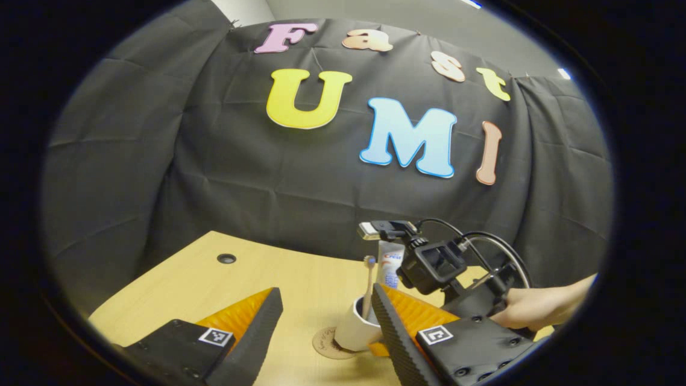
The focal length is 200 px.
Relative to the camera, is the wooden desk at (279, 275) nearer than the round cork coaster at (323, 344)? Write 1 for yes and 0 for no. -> 0
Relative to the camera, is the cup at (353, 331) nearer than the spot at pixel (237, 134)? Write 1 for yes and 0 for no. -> 1
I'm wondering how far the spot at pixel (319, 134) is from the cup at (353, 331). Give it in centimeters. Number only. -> 76.6
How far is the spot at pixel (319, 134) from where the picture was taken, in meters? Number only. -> 0.775
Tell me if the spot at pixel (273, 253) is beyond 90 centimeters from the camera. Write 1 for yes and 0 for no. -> 0
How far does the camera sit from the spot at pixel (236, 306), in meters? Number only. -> 0.093
